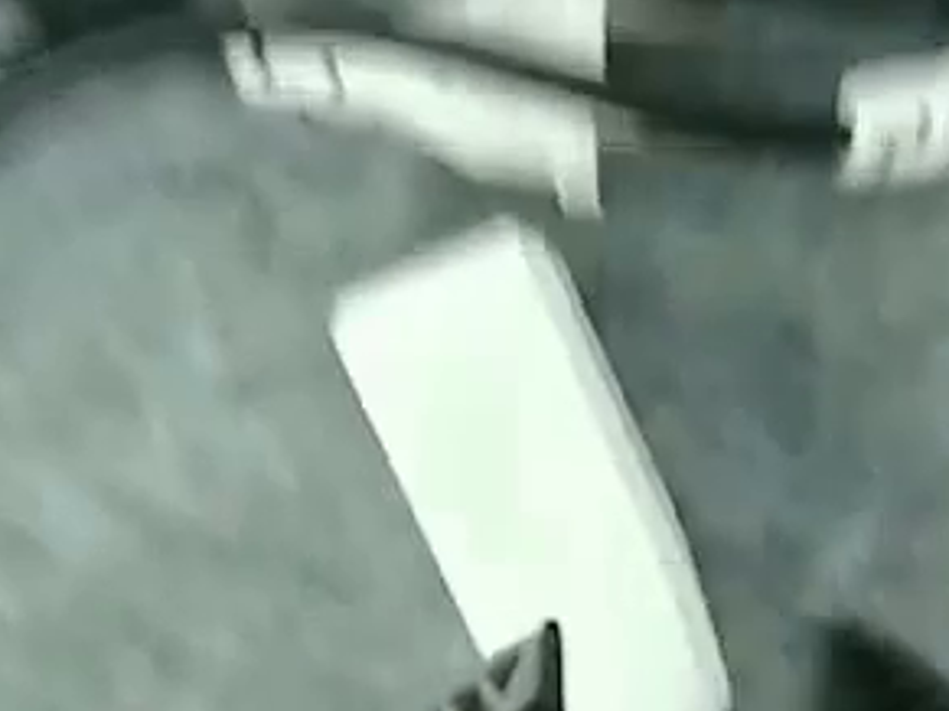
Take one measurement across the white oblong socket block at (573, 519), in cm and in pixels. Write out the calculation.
Actual size ≈ 2.2 cm
Opposite edges: (443, 582), (661, 478)
Apparent size = √((661 − 443)² + (582 − 478)²) = 242 px
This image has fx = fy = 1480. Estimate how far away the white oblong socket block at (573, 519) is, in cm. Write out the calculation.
Distance = focal length × actual size / apparent size = 1480 × 2.2 / 242 = 13.5 cm
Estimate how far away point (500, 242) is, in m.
0.133
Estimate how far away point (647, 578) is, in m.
0.137
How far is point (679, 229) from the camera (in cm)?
14.9
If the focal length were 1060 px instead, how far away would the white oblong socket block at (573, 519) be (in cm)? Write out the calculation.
Distance = focal length × actual size / apparent size = 1060 × 2.2 / 242 = 9.6 cm
